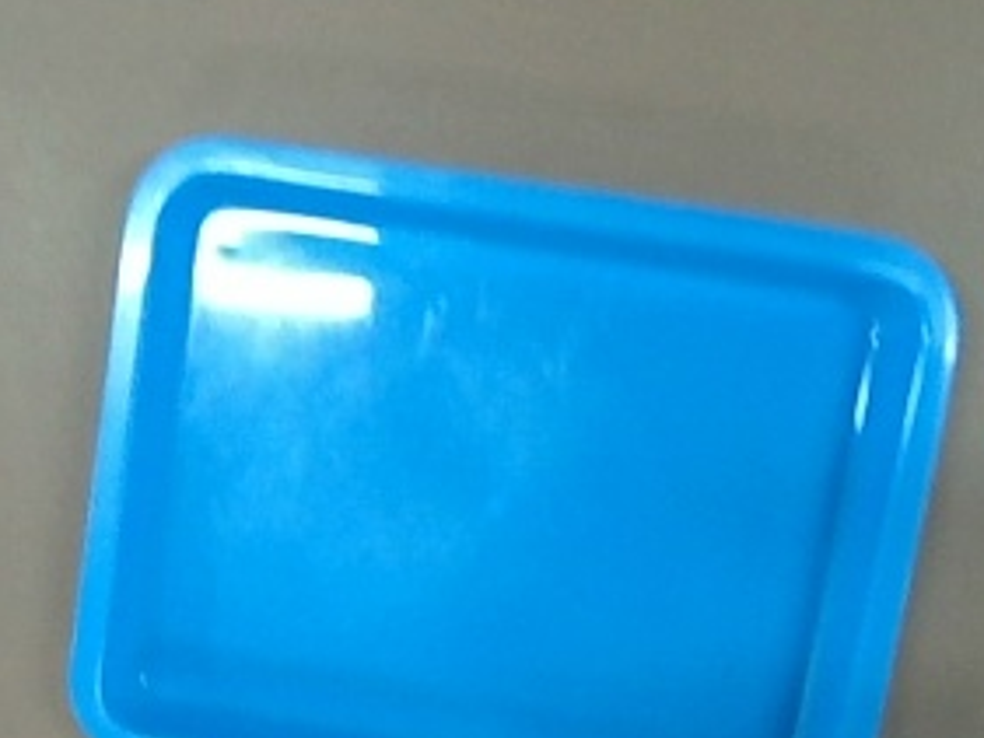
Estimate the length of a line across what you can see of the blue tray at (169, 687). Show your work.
True size ≈ 33.5 cm
Opposite edges: (98, 438), (913, 574)
Size in the image = √((913 − 98)² + (574 − 438)²) = 826 px
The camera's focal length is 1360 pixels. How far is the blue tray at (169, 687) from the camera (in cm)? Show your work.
Depth = focal length × true size ÷ size in the image = 1360 × 33.5 ÷ 826 = 55.2 cm
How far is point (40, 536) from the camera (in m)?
0.599
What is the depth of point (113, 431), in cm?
56.2
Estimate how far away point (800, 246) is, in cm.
53.3
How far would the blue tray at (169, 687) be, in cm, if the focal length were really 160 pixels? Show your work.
Depth = focal length × true size ÷ size in the image = 160 × 33.5 ÷ 826 = 6.5 cm
